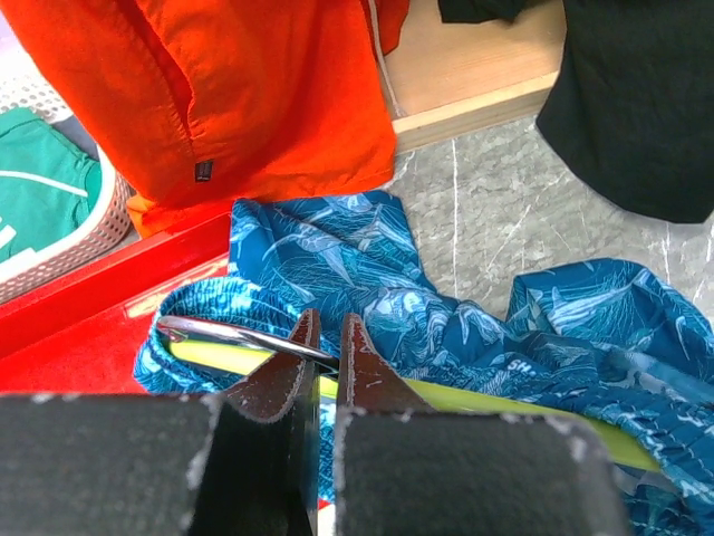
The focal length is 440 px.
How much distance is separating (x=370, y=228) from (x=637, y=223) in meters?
0.298

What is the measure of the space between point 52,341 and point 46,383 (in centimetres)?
4.6

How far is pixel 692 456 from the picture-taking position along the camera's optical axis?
0.122 metres

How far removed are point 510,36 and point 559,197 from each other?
21.6 cm

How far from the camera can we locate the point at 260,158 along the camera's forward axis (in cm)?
45.4

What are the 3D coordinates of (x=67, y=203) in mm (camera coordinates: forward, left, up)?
(468, 312, 73)

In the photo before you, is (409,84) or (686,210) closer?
(686,210)

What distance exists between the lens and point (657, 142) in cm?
36.9

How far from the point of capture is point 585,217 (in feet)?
1.598

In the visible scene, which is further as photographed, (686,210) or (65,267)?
(65,267)

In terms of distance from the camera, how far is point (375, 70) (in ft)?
1.444

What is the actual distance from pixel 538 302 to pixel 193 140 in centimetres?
33.2

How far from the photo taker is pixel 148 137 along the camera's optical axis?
0.848 feet

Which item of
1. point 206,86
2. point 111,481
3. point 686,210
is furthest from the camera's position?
point 686,210

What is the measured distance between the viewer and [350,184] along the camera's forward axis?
49.4cm

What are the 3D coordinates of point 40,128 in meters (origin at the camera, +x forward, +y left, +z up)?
(0.490, 0.357, 0.161)

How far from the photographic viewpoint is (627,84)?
366 mm
